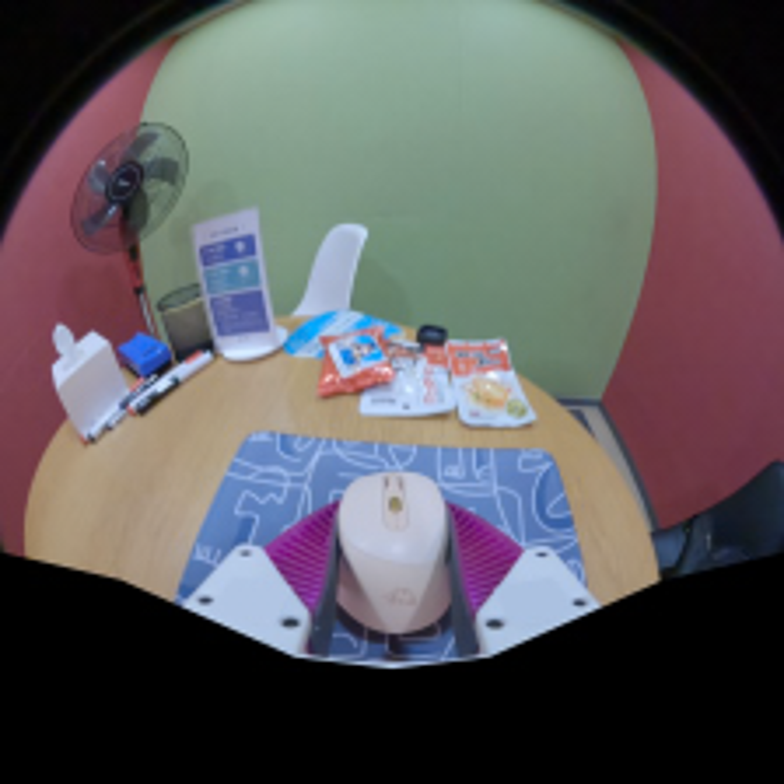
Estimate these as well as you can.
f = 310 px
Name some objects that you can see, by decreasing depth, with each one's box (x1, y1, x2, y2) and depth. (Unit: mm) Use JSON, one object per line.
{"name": "white chair", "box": [294, 224, 368, 315], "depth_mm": 791}
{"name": "whiteboard marker", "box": [130, 350, 214, 413], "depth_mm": 371}
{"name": "white orange food pouch", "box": [448, 340, 536, 427], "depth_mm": 356}
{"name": "orange snack bag", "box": [318, 326, 396, 396], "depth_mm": 348}
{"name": "blue whiteboard eraser", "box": [119, 332, 172, 378], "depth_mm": 339}
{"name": "white sign stand", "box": [192, 206, 287, 360], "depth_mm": 316}
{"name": "blue patterned mouse pad", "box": [175, 430, 584, 665], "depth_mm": 242}

